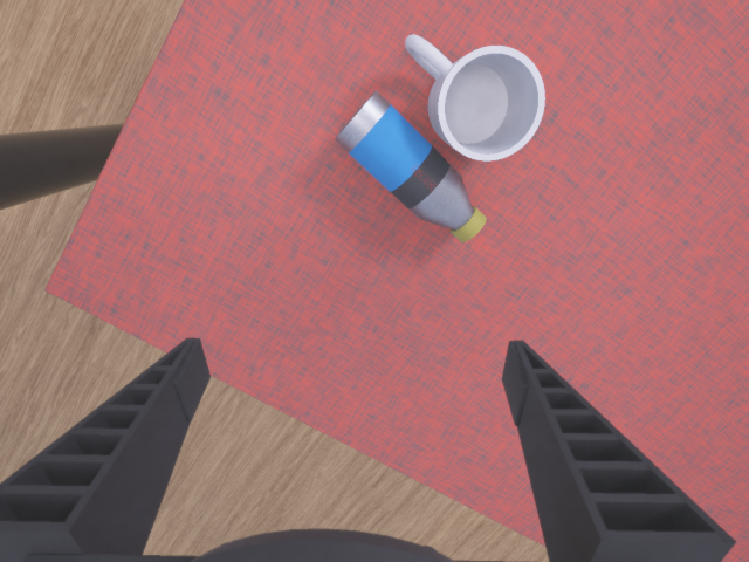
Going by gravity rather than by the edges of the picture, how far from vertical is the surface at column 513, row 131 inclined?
about 3 deg
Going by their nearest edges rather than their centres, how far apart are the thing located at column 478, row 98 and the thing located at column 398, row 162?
about 1.0 cm
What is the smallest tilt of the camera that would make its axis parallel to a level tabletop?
about 69 deg
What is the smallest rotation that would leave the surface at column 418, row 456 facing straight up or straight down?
about 0 deg
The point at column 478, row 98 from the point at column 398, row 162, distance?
about 9.4 cm
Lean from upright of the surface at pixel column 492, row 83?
about 90 deg
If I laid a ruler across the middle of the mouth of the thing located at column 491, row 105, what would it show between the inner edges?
about 6.7 cm
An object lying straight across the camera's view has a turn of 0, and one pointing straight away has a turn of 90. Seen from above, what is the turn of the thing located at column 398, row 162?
about 43 deg
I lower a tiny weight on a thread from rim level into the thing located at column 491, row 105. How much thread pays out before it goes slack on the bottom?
about 6.0 cm
